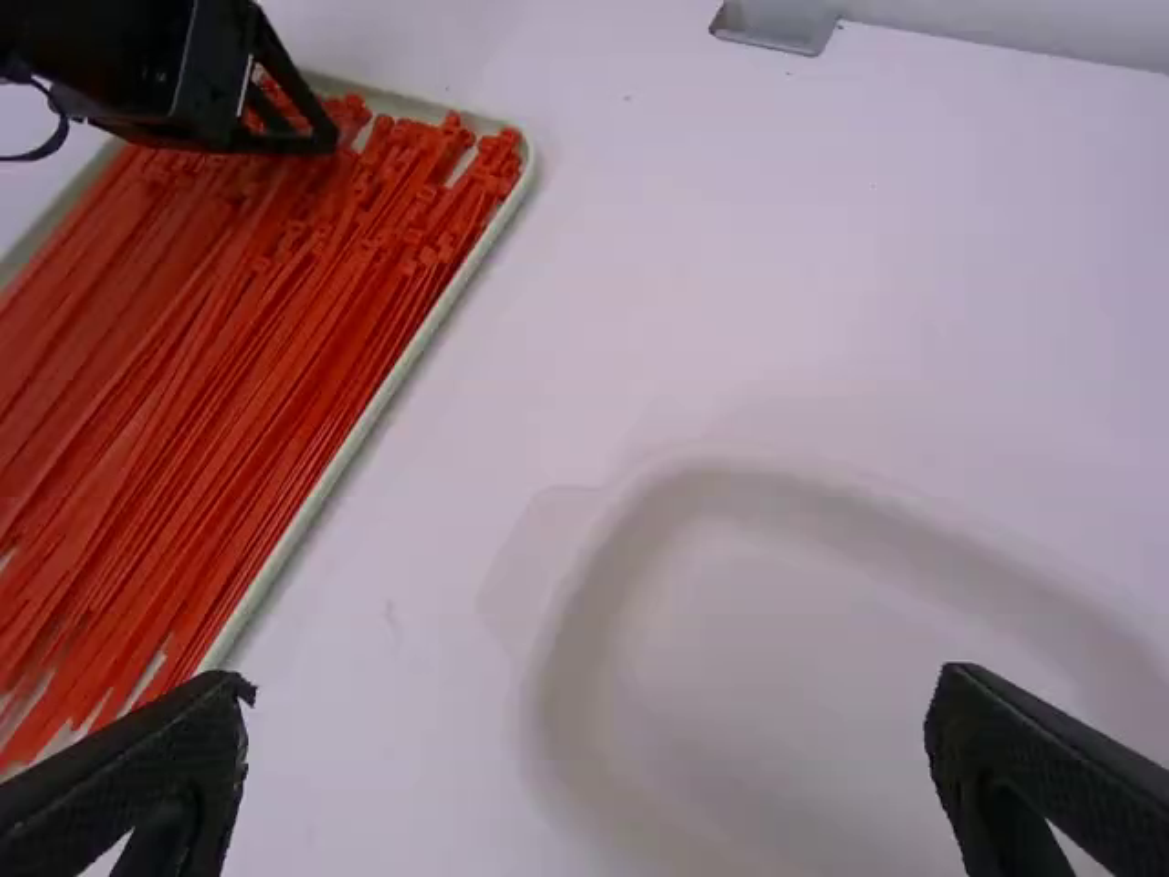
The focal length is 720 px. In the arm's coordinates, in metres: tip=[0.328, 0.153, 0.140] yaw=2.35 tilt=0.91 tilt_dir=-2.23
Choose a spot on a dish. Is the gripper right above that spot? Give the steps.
Dish: pixel (822, 605)
Going straight down, the gripper lands at: (676, 756)
Gap right in the picture: about 0.056 m
Gap up in the picture: about 0.050 m
Picture right, in the arm's axes = (cos(yaw), sin(yaw)) = (cos(2.35), sin(2.35)) = (-0.703, 0.711)
Picture up, in the arm's axes = (-sin(yaw), cos(yaw)) = (-0.711, -0.703)
Move = gap right * picture right + gap up * picture up = 0.056 * (-0.703, 0.711) + 0.050 * (-0.711, -0.703) = (-0.075, 0.005) m
Target = tip + move = (0.328, 0.153) + (-0.075, 0.005) = (0.253, 0.158) m
Length of the move = sqrt((-0.075)^2 + 0.005^2) = 0.075 m
Lined up (within 0.02 m)? 0.075 >= 0.02, so no
